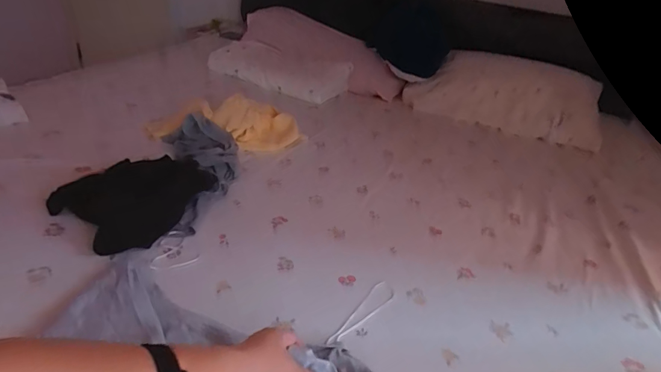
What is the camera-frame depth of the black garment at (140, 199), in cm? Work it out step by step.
Edges: (52, 216), (192, 159)
Real size across the view ≈ 27.8 cm
Size in pixels = √((192 − 52)² + (216 − 159)²) = 151 px
Focal length ≈ 400 px
Depth = focal length × real size ÷ size in pixels = 400 × 27.8 ÷ 151 = 73.6 cm
